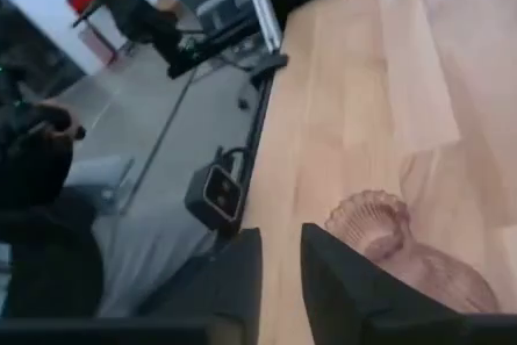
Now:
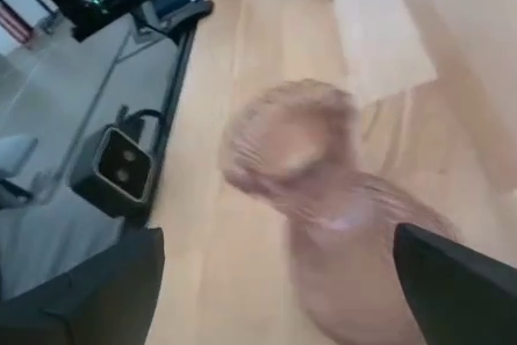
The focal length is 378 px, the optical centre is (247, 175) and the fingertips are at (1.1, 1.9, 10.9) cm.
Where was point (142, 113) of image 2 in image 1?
[233, 150]
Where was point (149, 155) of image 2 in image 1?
[238, 184]
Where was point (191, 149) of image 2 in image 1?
[269, 180]
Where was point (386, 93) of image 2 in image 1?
[420, 148]
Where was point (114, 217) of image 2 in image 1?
[212, 230]
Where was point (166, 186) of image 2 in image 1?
[251, 208]
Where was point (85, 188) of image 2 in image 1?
[196, 209]
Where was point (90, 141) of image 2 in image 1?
[200, 174]
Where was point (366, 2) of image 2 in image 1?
[412, 70]
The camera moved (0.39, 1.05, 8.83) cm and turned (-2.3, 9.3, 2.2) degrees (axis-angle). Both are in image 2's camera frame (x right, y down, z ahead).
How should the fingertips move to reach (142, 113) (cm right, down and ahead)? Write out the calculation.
Same point in image 1: (233, 150)
Lens distortion: small
Without the rotation = (233, 150) rotated by (2.3, -9.3, -2.2) degrees = (169, 136)
Shift in x = 169 - 142 = 27 px
Pixels from centre = 169 - 247 = -78 px
Depth = (focal length × move right - pixels from centre × move ahead) / shift = (378 × 0.39 - (-78) × 8.83) / 27 = (147.42 - (-688.74)) / 27 = 836.16 / 27 = 31.0 cm
Right of the camera = (x - centre x) × depth / focal length = (142 - 247) × 31.0 / 378 = -8.6 cm
Down from the camera = (y - centre y) × depth / focal length = (113 - 175) × 31.0 / 378 = -5.1 cm
Offset = (right, down, depth) - fingertips = (-8.6, -5.1, 31.0) - (1.1, 1.9, 10.9) = (-9.7, -7.0, 20.1) cm
Would closing now pinch that exact spot? no
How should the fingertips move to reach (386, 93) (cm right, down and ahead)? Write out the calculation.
Same point in image 1: (420, 148)
Lens distortion: small
Without the rotation = (420, 148) rotated by (2.3, -9.3, -2.2) degrees = (350, 130)
Shift in y = 130 - 93 = 37 px
Pixels from centre = 130 - 175 = -45 px
Depth = (focal length × move down - pixels from centre × move ahead) / shift = (378 × 1.05 - (-45) × 8.83) / 37 = (396.9 - (-397.35)) / 37 = 794.25 / 37 = 21.5 cm
Right of the camera = (x - centre x) × depth / focal length = (386 - 247) × 21.5 / 378 = 7.9 cm
Down from the camera = (y - centre y) × depth / focal length = (93 - 175) × 21.5 / 378 = -4.7 cm
Offset = (right, down, depth) - fingertips = (7.9, -4.7, 21.5) - (1.1, 1.9, 10.9) = (6.8, -6.6, 10.6) cm
Would closing now pinch that exact spot? no
